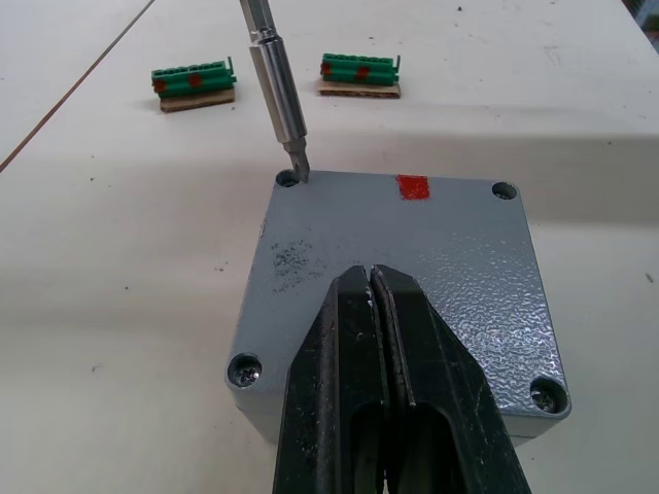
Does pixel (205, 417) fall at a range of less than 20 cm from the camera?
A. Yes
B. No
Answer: A.
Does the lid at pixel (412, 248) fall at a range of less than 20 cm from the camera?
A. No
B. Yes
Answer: B.
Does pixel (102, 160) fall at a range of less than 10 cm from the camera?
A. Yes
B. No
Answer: B.
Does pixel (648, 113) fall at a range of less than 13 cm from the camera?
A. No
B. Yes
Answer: A.
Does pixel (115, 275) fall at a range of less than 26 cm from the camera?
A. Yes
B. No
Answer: A.
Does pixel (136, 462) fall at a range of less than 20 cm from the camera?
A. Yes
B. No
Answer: A.
